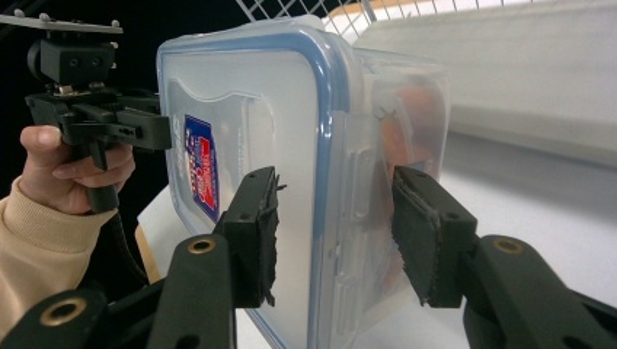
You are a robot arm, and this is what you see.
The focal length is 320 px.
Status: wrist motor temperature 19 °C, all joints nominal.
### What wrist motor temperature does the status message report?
The wrist motor temperature is 19 °C.

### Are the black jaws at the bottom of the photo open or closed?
Partly open.

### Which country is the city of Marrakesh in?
Marrakesh is in Morocco.

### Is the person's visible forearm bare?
No, the forearm is covered by a cream-colored sleeve.

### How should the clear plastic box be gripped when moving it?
Grip it firmly but gently on opposite sides, without squeezing hard enough to bend the plastic or pop it open.

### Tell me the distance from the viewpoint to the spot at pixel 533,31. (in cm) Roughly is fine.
28

